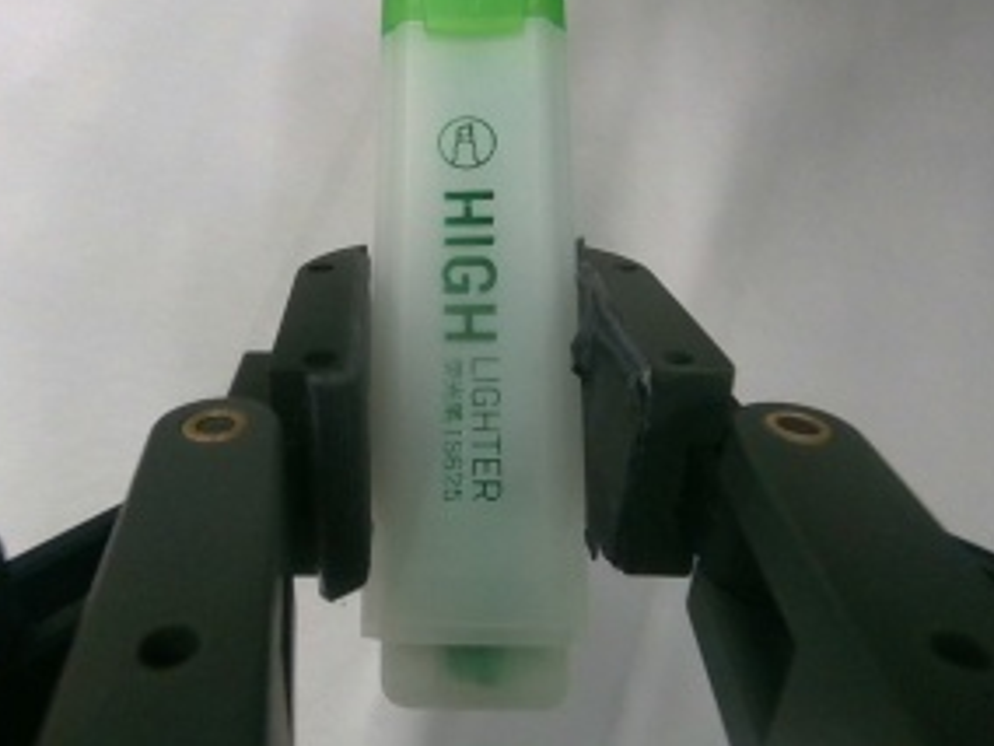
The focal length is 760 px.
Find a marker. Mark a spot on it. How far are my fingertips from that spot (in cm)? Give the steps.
Where the fingertips would meet: at (446, 352), depth ≈ 10.8 cm
Marker: at (470, 614), depth ≈ 7.8 cm
Ahead = object depth - fingertip depth = 7.8 - 10.8 = -3.0 cm
Right of the fingertips ≈ 0.1 cm
Down from the fingertips ≈ 2.8 cm
Distance = sqrt(ahead^2 + right^2 + down^2) = sqrt((-3.0)^2 + 0.1^2 + 2.8^2) = 4.1 cm
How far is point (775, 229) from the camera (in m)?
0.162
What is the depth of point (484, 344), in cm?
8.1
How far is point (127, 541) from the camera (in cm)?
6.0
